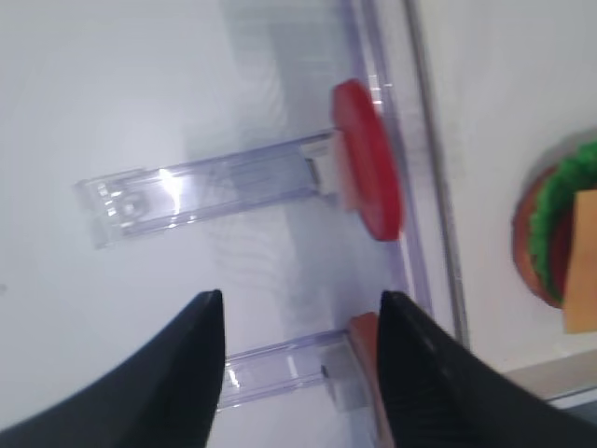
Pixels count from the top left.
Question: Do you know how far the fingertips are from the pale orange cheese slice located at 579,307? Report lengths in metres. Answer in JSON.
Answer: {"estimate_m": 0.219}

